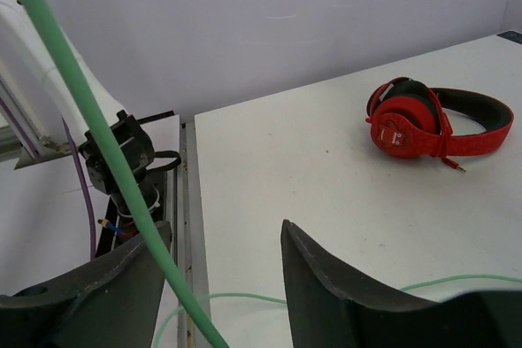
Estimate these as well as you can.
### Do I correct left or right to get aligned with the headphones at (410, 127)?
Pretty sure it's right.

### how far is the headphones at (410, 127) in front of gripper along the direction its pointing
26.1 centimetres forward.

